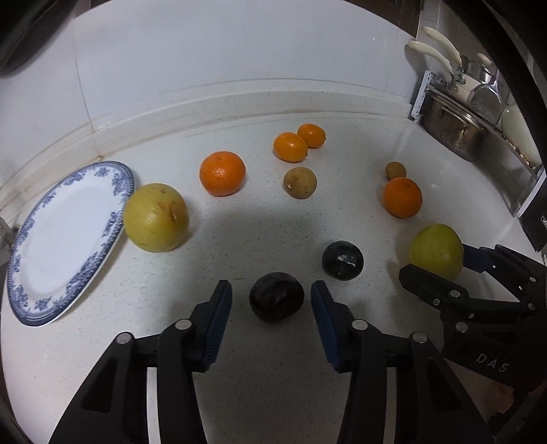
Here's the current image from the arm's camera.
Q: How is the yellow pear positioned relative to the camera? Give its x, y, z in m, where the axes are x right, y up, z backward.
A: [-0.069, 0.009, -0.113]
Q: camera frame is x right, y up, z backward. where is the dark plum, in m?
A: [0.003, -0.035, -0.104]
